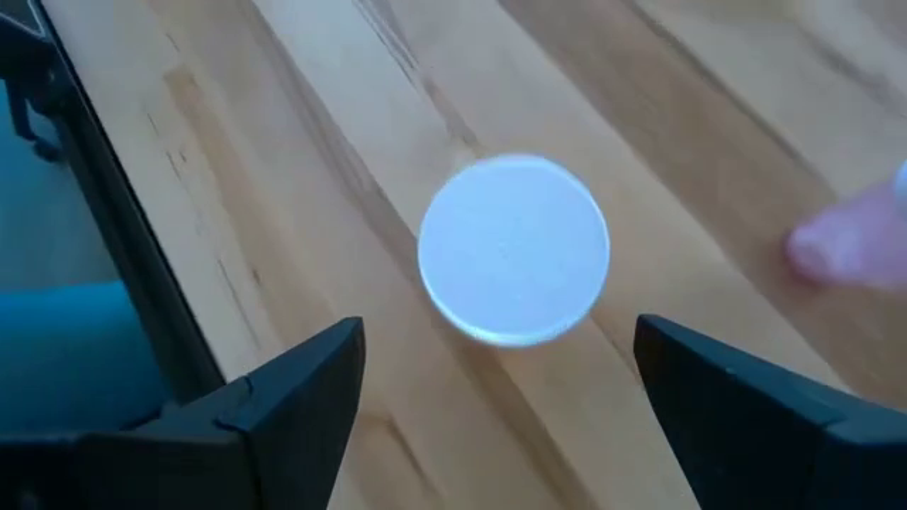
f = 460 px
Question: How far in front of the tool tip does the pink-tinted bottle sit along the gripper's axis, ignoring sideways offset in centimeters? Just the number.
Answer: 4.2

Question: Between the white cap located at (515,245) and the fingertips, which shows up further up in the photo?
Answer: the white cap located at (515,245)

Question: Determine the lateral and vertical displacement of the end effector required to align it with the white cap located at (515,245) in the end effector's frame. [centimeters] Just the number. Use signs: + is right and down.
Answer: +0.2, -2.0

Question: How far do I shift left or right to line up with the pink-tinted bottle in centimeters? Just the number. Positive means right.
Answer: +11.2

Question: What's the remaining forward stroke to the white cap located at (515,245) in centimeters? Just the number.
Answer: 0.5

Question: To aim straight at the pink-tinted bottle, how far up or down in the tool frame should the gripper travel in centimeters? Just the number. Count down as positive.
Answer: -0.7

